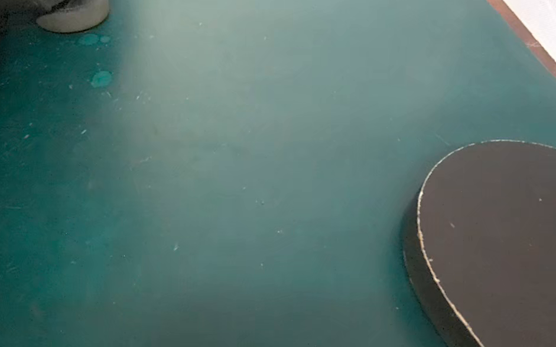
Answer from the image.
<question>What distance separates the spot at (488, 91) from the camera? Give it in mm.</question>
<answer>Around 305 mm</answer>
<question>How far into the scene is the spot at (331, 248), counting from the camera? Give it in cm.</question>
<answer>Around 19.8 cm</answer>
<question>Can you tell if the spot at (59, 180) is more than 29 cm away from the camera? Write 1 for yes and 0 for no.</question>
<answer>0</answer>
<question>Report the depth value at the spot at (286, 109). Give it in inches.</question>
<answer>Around 10.1 in</answer>
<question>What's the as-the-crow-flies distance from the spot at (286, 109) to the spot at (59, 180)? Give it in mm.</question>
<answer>Around 142 mm</answer>
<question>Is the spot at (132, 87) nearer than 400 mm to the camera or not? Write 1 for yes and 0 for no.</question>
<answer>1</answer>
